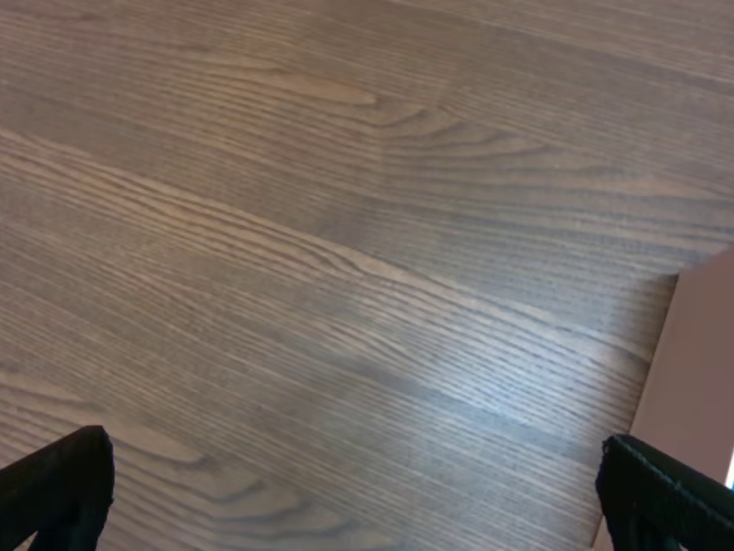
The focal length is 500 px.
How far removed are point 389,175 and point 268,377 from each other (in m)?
0.165

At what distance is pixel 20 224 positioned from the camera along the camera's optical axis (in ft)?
1.215

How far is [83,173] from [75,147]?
0.025 metres

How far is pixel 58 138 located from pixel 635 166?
437mm

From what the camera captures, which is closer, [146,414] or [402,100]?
[146,414]

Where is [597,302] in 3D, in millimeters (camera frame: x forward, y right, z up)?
(326, 151, -18)

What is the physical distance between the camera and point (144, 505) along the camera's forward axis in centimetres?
31.0

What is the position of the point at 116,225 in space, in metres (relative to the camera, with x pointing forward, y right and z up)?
(0.364, -0.185, 0.037)

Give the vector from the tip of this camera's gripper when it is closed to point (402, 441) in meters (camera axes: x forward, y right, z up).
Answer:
(0.215, 0.024, -0.070)

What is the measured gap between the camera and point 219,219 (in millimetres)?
360

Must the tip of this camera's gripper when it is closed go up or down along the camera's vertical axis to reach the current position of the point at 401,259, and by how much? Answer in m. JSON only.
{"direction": "up", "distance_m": 0.045}

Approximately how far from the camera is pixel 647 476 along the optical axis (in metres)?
0.081

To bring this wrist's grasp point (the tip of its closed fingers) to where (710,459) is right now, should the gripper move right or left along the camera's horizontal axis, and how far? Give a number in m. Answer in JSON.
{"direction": "right", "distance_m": 0.153}

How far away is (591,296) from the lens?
328mm

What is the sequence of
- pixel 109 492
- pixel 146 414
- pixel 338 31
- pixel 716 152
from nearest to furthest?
pixel 109 492 < pixel 146 414 < pixel 716 152 < pixel 338 31

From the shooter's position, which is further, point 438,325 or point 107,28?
point 107,28

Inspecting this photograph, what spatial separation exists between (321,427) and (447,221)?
0.162 m

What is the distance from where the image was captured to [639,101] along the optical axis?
14.36 inches

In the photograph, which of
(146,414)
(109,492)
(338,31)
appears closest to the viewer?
(109,492)

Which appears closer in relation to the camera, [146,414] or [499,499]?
[499,499]

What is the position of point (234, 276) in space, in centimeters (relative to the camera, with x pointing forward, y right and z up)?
(34.7, -9.3, -0.1)

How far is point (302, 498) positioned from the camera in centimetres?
30.5

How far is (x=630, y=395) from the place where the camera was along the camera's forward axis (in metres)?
0.309

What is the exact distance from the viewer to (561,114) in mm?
366

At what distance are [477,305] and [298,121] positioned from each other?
0.629ft

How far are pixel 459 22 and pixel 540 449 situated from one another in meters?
0.323

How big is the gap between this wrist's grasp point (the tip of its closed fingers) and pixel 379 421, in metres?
0.227
